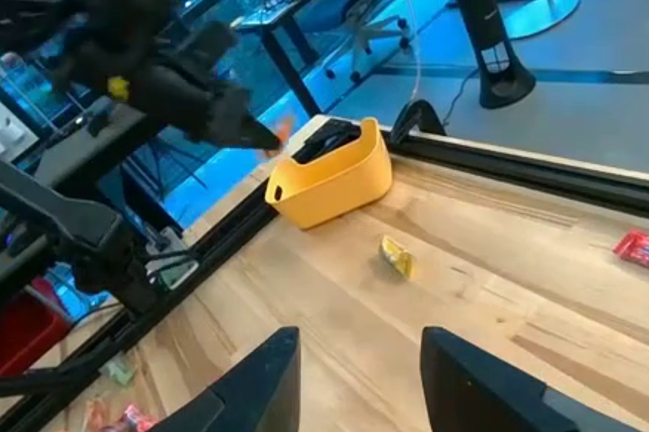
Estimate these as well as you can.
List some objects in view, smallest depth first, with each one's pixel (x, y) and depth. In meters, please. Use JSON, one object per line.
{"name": "yellow wrapped candy", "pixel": [393, 252], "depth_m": 0.468}
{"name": "yellow plastic basket", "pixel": [357, 173], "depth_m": 0.545}

